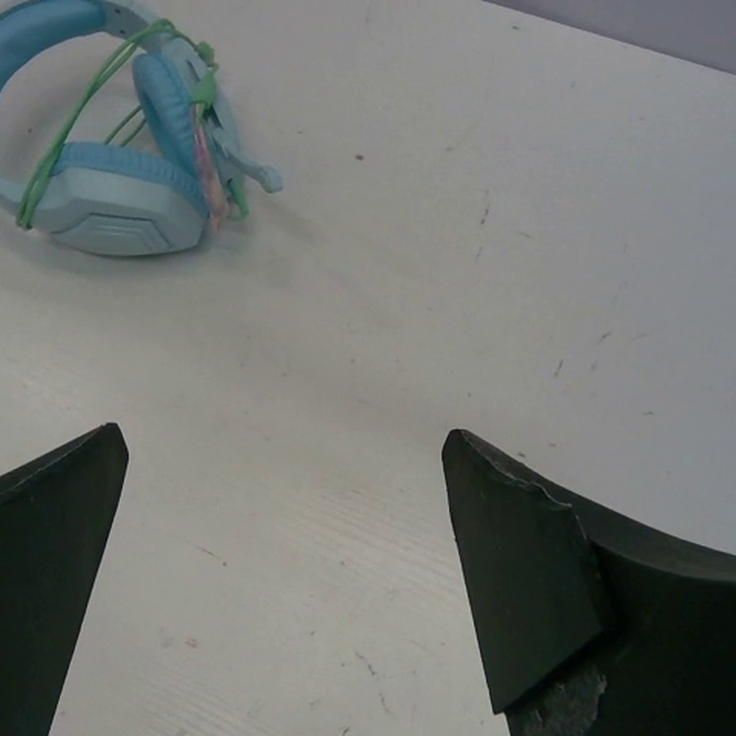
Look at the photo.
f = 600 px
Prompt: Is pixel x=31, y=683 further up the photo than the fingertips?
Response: Nope.

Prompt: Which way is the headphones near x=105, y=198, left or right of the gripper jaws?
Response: Left.

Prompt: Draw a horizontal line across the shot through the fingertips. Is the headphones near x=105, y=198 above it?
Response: Yep.

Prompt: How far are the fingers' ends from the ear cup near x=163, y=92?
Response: Approx. 343 millimeters.

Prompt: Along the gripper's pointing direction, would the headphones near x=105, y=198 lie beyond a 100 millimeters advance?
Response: Yep.

